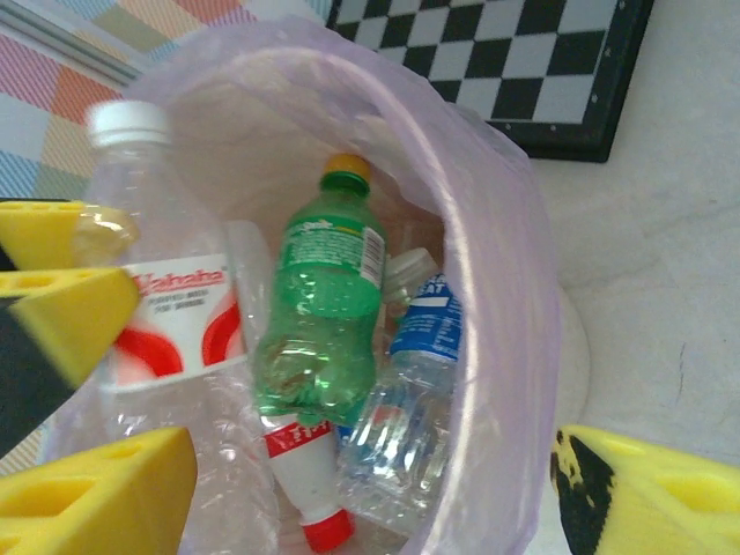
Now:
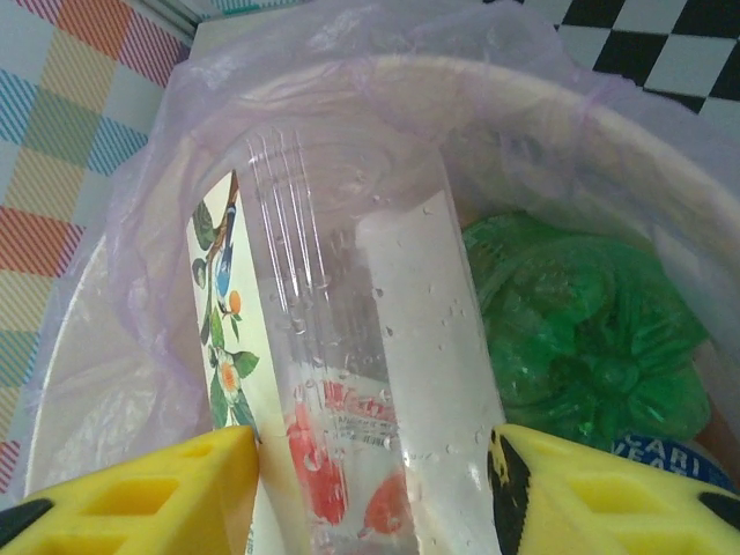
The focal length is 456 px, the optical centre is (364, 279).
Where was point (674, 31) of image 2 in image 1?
[516, 34]
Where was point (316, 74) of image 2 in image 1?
[204, 76]
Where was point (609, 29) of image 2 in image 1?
[473, 40]
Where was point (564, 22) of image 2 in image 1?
[442, 41]
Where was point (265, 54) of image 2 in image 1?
[176, 71]
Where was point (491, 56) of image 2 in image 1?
[281, 44]
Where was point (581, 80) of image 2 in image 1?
[317, 46]
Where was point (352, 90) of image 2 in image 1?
[225, 81]
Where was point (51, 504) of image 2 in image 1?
on the gripper
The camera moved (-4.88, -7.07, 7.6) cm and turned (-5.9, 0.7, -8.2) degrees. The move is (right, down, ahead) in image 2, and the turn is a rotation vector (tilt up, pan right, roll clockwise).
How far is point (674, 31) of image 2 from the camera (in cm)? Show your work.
In image 1: (516, 34)
Lens distortion: small
Without the rotation = (516, 34) rotated by (5.9, -0.7, 8.2) degrees = (558, -3)
Shift in x = 558 − 674 = -116 px
Pixels from centre = 558 − 364 = 194 px
Depth = (focal length × move right − pixels from centre × move ahead) / shift = (456 × (-4.88) − 194 × 7.6) / (-116) = (-2225.28 − 1474.4) / (-116) = -3699.68 / (-116) = 31.9 cm
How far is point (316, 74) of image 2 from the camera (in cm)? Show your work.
In image 1: (204, 76)
Lens distortion: small
Without the rotation = (204, 76) rotated by (5.9, -0.7, 8.2) degrees = (224, -7)
Shift in x = 224 − 316 = -92 px
Pixels from centre = 224 − 364 = -140 px
Depth = (focal length × move right − pixels from centre × move ahead) / shift = (456 × (-4.88) − (-140) × 7.6) / (-92) = (-2225.28 − (-1064)) / (-92) = -1161.28 / (-92) = 12.6 cm
